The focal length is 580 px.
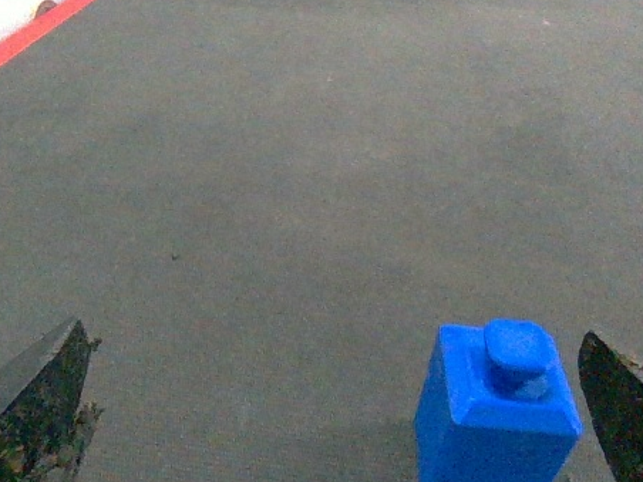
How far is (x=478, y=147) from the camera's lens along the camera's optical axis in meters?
0.49

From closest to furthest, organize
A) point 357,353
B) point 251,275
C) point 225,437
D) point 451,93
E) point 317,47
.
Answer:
point 225,437, point 357,353, point 251,275, point 451,93, point 317,47

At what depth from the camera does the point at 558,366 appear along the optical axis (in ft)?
0.71

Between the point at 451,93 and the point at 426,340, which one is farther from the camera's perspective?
the point at 451,93

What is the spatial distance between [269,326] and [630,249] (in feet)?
0.82

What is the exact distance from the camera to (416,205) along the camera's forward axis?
1.383ft

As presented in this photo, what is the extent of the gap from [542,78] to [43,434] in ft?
2.11

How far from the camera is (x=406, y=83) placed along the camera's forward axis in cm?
59.8

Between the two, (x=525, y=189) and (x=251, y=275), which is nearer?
(x=251, y=275)

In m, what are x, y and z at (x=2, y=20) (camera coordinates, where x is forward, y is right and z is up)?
(0.671, -0.393, 0.272)

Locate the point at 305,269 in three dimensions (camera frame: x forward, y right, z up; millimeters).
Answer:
(360, -11, -18)

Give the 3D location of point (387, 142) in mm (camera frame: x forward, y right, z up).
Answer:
(495, 57, 85)

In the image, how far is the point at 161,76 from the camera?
589 mm

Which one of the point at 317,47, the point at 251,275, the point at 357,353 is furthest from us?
the point at 317,47

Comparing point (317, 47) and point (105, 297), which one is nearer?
point (105, 297)

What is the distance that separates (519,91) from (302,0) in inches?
14.99

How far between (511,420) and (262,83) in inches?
18.22

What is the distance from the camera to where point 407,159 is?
472mm

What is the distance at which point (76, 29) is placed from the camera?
27.36 inches

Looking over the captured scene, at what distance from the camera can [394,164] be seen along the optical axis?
1.531 feet

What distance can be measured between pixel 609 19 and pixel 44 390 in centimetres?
91.1

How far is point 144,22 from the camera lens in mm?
724

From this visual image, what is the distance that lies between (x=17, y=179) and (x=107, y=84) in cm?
18.1
